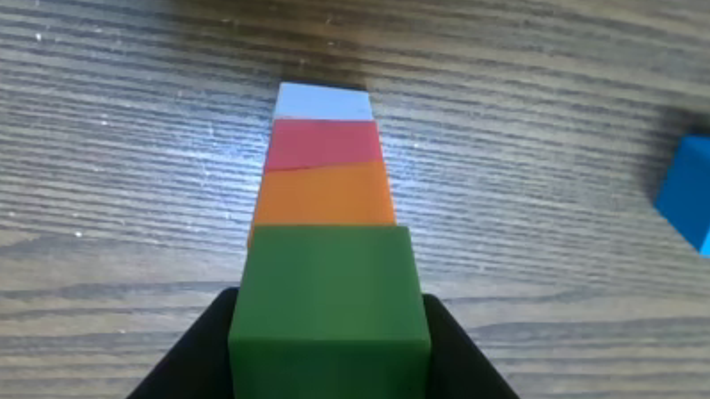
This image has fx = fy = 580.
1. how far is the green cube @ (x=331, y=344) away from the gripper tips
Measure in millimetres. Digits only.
27
